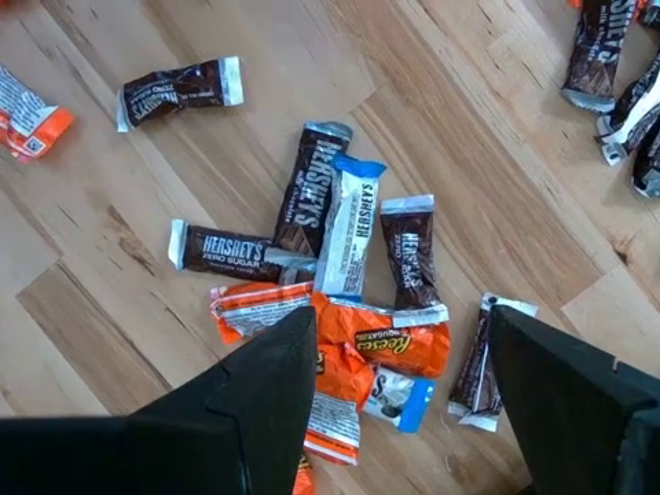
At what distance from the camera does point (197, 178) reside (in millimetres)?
281

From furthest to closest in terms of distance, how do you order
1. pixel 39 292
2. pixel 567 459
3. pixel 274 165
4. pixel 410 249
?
pixel 39 292 → pixel 274 165 → pixel 410 249 → pixel 567 459

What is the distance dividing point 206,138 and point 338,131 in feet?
0.269

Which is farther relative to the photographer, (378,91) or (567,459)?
(378,91)

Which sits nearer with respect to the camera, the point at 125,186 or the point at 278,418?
the point at 278,418

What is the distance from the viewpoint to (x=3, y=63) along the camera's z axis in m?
0.293

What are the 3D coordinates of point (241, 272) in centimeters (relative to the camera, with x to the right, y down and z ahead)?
(-5.2, 1.5, 27.0)

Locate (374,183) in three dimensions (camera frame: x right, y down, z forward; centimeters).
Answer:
(2.6, -3.7, 25.7)

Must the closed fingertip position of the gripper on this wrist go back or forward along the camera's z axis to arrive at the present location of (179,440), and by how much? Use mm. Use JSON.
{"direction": "back", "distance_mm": 64}

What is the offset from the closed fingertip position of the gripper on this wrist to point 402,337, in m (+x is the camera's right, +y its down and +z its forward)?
(0.022, 0.033, 0.146)

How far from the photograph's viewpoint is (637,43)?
0.792 ft

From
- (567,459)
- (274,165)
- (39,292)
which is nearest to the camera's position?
(567,459)

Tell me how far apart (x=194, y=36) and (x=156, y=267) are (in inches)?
5.62

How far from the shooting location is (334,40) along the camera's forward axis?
0.265 metres

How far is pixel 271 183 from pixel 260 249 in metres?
0.041

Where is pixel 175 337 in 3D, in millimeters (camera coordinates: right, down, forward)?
(-96, 57, 289)

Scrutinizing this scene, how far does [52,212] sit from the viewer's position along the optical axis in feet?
0.965

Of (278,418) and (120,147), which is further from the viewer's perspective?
(120,147)

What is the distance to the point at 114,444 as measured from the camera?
3.6cm

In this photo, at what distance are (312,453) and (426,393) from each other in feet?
0.248

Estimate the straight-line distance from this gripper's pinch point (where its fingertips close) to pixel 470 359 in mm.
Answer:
169

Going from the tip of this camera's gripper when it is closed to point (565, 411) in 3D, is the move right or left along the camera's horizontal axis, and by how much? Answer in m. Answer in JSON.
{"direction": "right", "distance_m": 0.019}

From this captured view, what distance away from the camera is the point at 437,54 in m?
0.258

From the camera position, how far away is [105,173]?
11.35 inches

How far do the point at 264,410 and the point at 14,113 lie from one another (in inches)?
11.44

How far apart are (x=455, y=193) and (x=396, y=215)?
39 mm

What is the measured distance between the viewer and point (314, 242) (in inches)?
10.27
